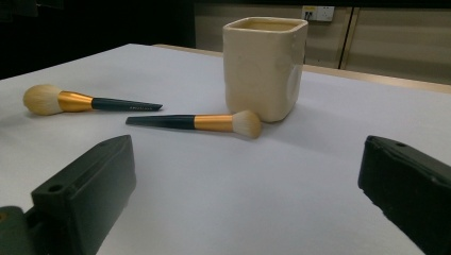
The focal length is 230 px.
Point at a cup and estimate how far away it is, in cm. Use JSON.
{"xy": [264, 39], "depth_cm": 23.0}
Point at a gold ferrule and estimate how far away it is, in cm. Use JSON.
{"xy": [73, 102], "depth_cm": 32.2}
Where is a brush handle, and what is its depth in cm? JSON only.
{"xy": [100, 103], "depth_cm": 32.3}
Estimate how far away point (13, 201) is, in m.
0.203
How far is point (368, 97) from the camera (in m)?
0.335
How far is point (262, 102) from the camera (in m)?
0.267
